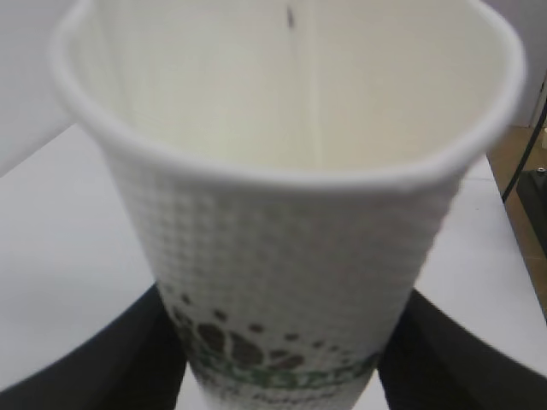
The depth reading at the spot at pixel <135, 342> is 8.1 cm.
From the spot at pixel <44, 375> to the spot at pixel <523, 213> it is 46.4 cm.
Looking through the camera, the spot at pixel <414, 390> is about 8.8 cm away.
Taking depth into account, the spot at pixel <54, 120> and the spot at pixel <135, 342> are 64.1 cm apart.
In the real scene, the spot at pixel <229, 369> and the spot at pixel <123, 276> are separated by 33.6 cm, point to point.
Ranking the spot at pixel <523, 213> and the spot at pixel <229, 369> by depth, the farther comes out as the spot at pixel <523, 213>.
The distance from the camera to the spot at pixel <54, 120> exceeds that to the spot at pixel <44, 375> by 56.0 cm.
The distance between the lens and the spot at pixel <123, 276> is 39.0 cm.
